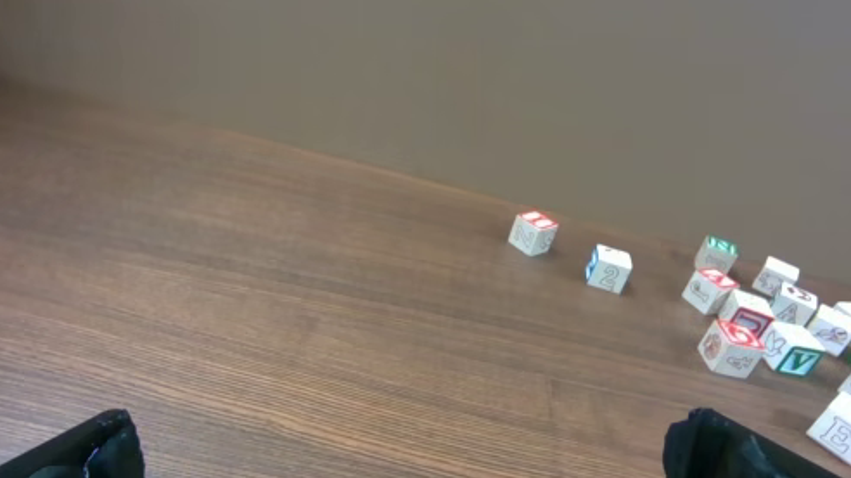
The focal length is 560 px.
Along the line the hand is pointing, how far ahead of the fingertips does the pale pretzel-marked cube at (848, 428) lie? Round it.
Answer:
around 21cm
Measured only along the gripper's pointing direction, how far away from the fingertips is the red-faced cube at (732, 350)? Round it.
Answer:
around 27cm
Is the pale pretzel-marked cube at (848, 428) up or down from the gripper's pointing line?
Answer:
down
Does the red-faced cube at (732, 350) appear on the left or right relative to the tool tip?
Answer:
right
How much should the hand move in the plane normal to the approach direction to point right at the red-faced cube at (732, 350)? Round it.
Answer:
right 24cm; down 19cm
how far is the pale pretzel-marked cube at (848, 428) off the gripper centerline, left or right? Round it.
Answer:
right 29cm
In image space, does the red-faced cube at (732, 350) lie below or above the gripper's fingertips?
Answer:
above
